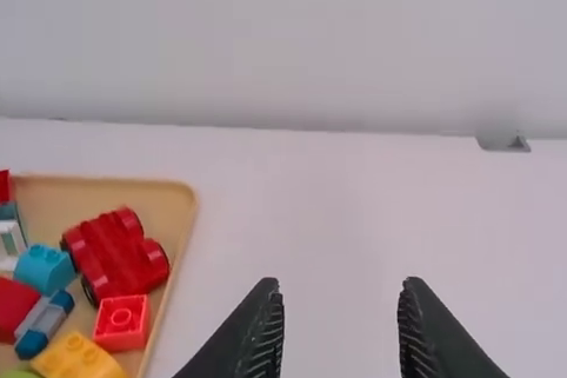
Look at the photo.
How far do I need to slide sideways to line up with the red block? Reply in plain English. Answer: Measured sideways from the fingers, the position of the red block is 15.2 cm left.
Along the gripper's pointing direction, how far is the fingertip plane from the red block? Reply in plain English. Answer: Counting only the direction the gripper points, the red block is ahead of the jaw tips by 16.0 cm.
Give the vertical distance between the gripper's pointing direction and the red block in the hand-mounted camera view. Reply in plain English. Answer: Viewed through the wrist-mounted camera, the red block is displaced vertically from the gripper's boresight by 18.7 cm down.
